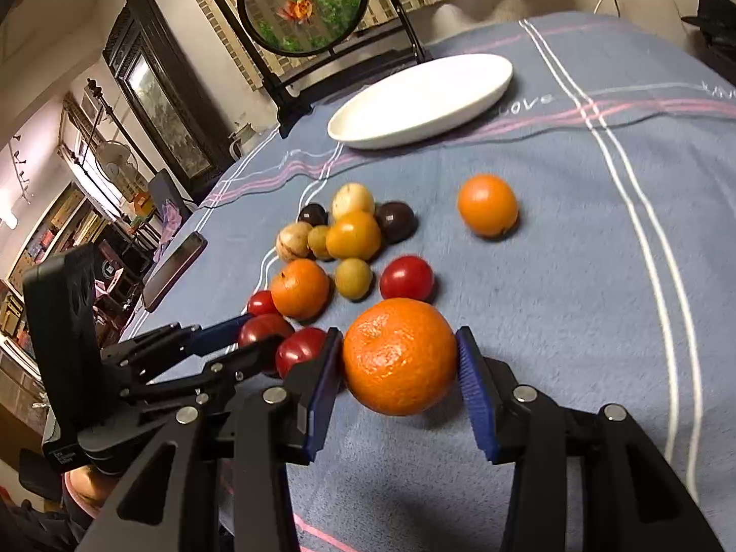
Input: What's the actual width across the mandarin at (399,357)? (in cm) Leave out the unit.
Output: 4.1
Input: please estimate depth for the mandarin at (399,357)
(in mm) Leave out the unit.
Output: 99
